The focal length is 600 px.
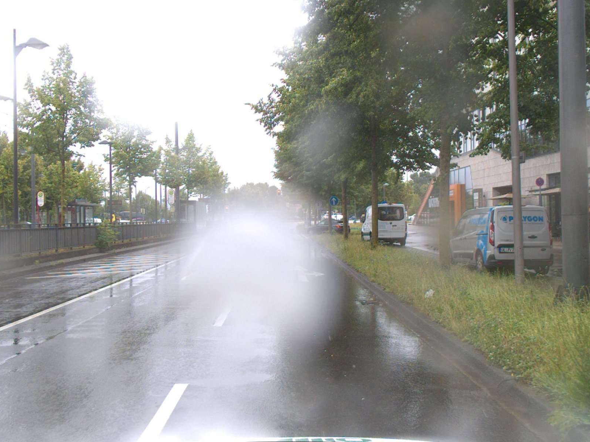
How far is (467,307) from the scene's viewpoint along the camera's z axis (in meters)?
8.00

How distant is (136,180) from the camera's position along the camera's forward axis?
32.7 metres

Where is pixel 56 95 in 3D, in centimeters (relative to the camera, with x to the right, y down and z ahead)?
(-857, -430, 2140)

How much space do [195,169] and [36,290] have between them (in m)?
33.9

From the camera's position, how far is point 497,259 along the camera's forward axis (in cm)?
1533

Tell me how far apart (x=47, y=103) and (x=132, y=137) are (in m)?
10.7

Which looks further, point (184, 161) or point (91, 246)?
point (184, 161)

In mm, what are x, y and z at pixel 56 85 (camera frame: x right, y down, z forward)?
(-9056, -4916, 22601)

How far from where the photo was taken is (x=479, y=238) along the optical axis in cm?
1606

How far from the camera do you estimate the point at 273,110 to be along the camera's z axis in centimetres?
2230

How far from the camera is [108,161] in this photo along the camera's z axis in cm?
3140

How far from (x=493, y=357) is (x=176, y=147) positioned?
159 ft

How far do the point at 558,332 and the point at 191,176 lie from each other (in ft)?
156

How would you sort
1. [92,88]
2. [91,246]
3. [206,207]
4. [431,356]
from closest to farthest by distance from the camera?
[431,356], [92,88], [91,246], [206,207]

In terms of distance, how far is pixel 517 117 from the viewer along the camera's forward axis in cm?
1222

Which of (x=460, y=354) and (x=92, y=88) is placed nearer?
(x=460, y=354)

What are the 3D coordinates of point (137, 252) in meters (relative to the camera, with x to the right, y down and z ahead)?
(-7.39, 1.43, 27.94)

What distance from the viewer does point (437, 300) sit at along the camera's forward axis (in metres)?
9.35

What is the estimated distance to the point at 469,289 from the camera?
9.29 metres

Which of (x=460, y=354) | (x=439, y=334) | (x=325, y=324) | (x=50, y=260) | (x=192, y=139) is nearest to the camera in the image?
(x=460, y=354)

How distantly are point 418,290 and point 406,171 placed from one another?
12.7 meters

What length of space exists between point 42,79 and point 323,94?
11145mm
